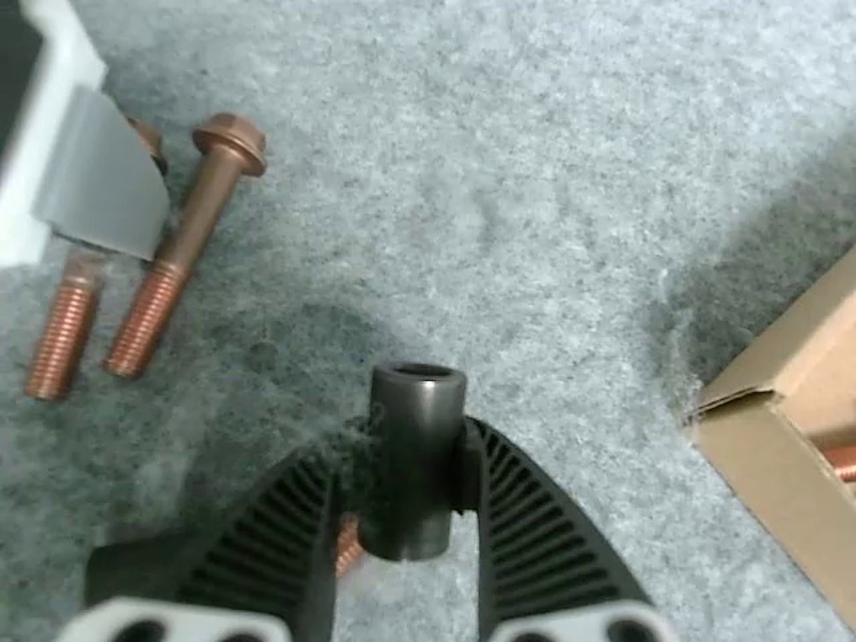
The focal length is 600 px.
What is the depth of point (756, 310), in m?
0.188
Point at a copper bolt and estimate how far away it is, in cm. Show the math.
Position in the image: (230, 141)
Edge pixels: (144, 369), (242, 118)
Span in the image = sqrt((242 - 144)**2 + (369 - 118)**2) = 269 px
Real span ~ 6.9 cm
Depth = focal length * real span / span in the image = 600 * 6.9 / 269 = 15.4 cm
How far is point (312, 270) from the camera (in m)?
0.163
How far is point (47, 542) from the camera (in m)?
0.131
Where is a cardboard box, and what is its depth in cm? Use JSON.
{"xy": [780, 407], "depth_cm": 13.6}
